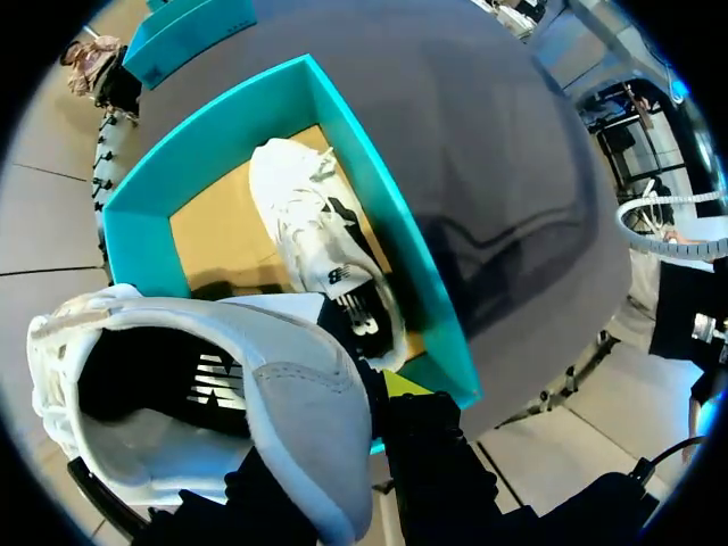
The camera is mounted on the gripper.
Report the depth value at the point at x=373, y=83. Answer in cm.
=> 29.3
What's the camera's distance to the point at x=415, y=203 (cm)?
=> 30.9
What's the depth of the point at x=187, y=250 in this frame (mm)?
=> 290
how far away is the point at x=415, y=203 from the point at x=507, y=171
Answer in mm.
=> 181
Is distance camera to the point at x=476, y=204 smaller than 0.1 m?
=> No
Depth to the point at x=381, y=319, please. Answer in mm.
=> 227
